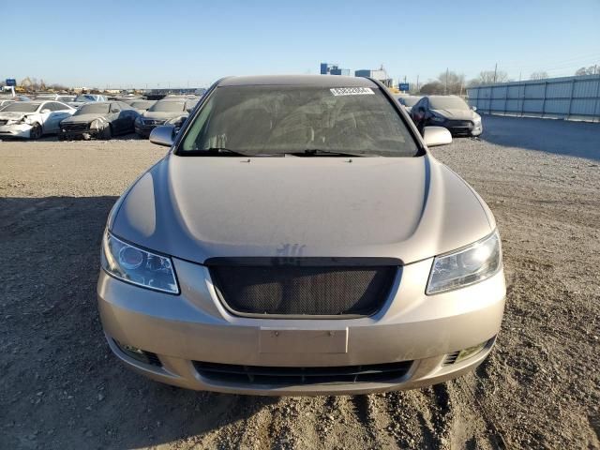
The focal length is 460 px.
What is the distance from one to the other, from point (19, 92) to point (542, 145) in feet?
216

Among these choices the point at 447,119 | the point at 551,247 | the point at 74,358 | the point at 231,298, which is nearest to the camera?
the point at 231,298

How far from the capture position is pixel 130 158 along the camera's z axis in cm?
1129

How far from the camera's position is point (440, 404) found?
2412 millimetres

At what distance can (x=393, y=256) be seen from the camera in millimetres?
1939

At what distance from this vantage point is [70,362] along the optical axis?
107 inches

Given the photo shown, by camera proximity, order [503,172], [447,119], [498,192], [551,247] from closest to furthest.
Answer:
[551,247] < [498,192] < [503,172] < [447,119]

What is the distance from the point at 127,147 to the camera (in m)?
14.0

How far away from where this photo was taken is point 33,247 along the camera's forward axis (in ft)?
15.1

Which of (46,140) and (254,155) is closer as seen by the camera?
(254,155)

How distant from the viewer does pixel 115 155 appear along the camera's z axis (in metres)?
12.1

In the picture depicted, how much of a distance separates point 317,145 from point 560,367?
2.03m

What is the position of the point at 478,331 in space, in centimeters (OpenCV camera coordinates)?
(78, 46, 203)

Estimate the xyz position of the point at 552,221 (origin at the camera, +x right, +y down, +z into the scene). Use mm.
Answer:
(3031, -39, 5570)

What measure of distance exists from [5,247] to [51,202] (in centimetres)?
208

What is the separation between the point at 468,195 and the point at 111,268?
1.86 meters

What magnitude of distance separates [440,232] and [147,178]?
1.72 metres

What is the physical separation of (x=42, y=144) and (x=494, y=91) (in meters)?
34.5

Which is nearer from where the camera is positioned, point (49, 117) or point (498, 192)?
point (498, 192)

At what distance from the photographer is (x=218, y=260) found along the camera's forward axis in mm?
1938

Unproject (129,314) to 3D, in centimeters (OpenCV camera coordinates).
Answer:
(-73, 39, 200)

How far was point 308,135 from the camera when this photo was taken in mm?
3350

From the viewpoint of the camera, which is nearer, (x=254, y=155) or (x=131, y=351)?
(x=131, y=351)
